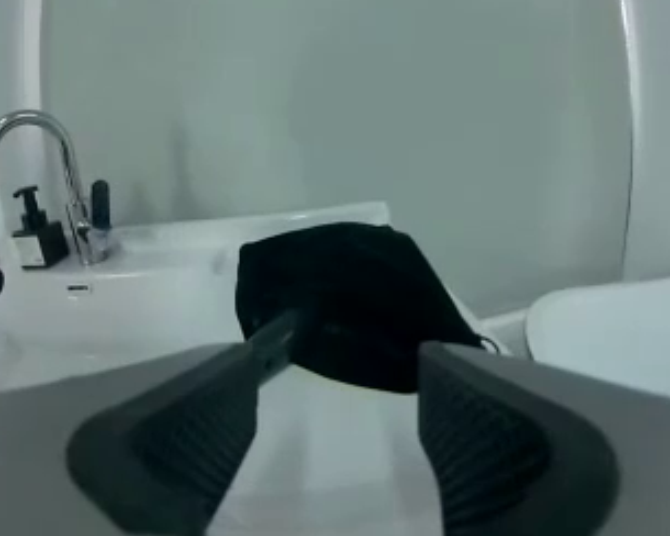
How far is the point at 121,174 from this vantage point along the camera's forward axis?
0.63 meters

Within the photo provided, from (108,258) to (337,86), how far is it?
1.789ft

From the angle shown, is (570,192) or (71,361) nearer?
(71,361)

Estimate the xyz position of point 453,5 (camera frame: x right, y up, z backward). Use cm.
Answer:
(27.0, 55.8, -55.2)

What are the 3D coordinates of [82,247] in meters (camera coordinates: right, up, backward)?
(-0.419, 0.015, -0.477)

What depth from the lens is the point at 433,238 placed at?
75.9cm

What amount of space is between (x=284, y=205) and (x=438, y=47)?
19.07 inches

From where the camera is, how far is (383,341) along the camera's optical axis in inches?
10.22

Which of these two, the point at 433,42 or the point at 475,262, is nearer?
the point at 433,42

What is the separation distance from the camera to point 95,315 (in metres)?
0.48

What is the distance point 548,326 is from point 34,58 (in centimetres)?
121.0

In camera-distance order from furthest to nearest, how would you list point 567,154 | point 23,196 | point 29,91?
1. point 567,154
2. point 29,91
3. point 23,196

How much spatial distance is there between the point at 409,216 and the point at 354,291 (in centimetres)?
49.2

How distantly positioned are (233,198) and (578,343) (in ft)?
2.44

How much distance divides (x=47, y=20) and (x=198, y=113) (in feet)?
1.53

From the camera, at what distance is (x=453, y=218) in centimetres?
74.7

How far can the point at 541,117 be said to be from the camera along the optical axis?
0.68m

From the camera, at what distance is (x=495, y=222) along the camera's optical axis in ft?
2.51

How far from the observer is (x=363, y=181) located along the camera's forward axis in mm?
688

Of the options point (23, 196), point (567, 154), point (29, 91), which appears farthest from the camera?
point (567, 154)

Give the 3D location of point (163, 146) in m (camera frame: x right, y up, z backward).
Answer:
(-0.365, 0.243, -0.616)

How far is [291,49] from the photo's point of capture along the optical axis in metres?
0.56

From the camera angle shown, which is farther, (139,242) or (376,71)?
(376,71)
